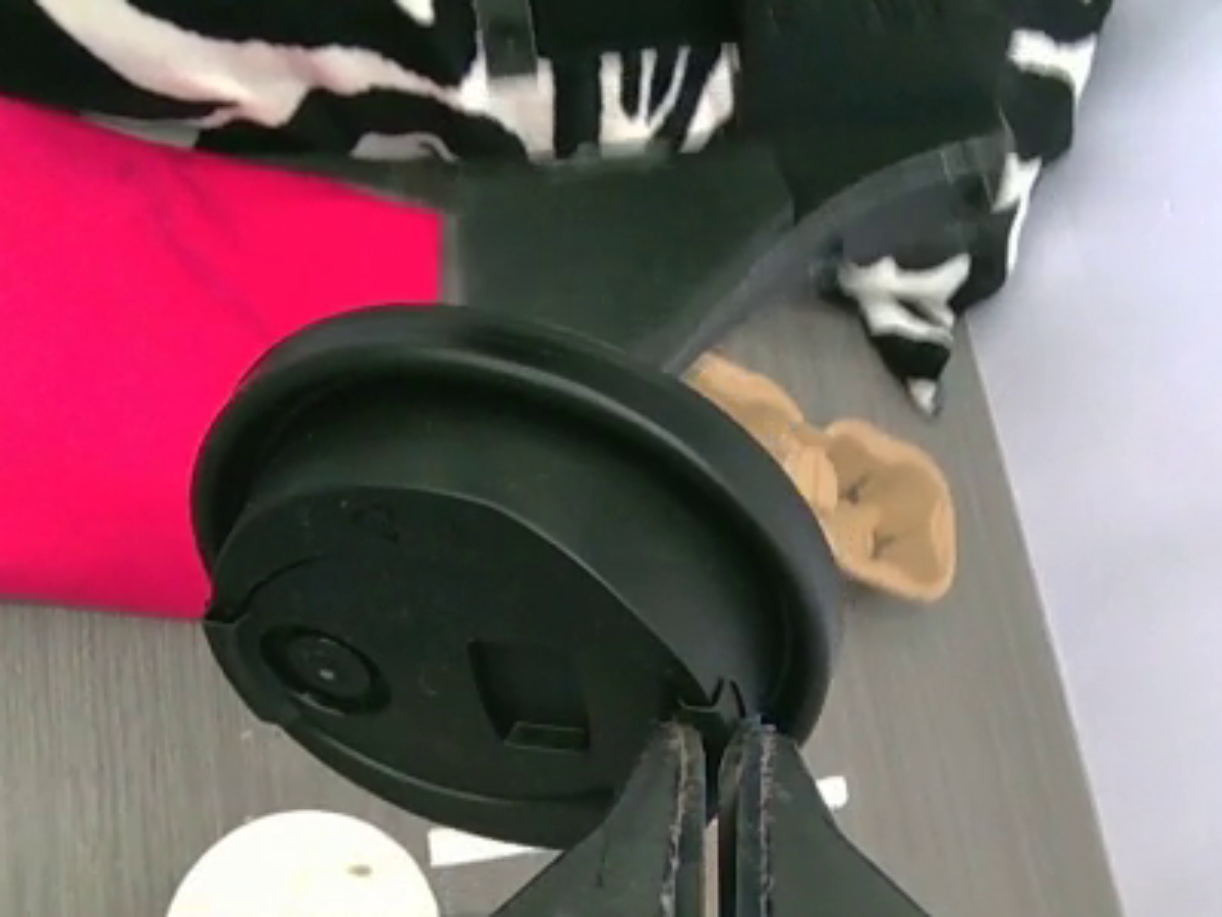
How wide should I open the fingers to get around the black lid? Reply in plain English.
Roughly 8.4 centimetres.
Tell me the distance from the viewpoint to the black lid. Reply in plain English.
It's roughly 13.1 centimetres from the lens.
